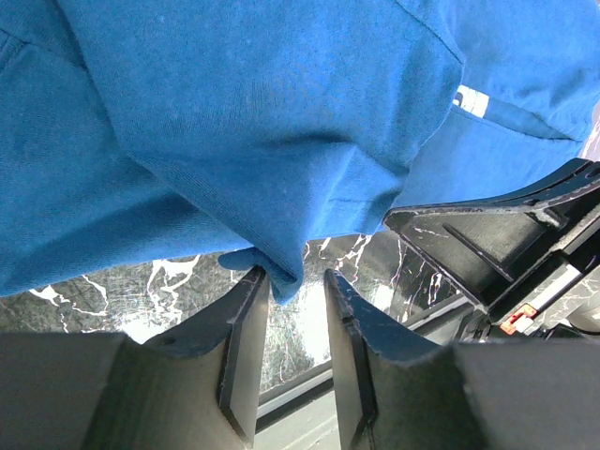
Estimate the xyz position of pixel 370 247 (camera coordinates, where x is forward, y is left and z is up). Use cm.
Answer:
(28.7, -5.4, -1.5)

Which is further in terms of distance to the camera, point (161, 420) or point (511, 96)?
point (511, 96)

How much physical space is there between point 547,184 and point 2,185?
0.260 meters

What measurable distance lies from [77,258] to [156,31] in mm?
91

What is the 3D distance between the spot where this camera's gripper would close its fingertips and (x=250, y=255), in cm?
2.2

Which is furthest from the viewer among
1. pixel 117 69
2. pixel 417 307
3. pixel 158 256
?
pixel 417 307

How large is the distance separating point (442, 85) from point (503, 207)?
7.5cm

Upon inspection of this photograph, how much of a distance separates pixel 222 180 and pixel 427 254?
13.7 centimetres

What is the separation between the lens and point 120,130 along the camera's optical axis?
0.433ft

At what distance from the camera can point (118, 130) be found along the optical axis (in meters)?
0.132

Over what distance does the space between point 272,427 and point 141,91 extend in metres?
0.280

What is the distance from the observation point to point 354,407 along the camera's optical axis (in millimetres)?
68

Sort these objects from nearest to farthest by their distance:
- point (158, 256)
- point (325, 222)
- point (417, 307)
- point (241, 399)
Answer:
1. point (241, 399)
2. point (158, 256)
3. point (325, 222)
4. point (417, 307)

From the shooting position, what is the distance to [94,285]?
0.163m

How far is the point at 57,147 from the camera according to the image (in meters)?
0.125

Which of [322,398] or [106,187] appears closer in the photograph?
[106,187]

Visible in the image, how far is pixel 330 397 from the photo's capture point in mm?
346

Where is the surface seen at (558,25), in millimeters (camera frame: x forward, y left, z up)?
(307, -218, 172)

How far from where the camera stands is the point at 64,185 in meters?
0.132

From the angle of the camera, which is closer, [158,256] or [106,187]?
[106,187]

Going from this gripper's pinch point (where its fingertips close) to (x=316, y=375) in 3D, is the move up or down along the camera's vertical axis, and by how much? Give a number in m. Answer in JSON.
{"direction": "down", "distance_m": 0.109}

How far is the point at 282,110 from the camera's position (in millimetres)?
169

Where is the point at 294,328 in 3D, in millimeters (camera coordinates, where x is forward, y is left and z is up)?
(269, 5, -74)

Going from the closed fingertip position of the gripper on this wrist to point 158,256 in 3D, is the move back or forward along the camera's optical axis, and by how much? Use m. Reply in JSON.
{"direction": "forward", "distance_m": 0.019}

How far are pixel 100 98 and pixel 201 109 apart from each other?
3.6cm

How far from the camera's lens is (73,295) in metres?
0.159

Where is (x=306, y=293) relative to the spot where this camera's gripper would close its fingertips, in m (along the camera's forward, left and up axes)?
(0.112, -0.005, -0.027)
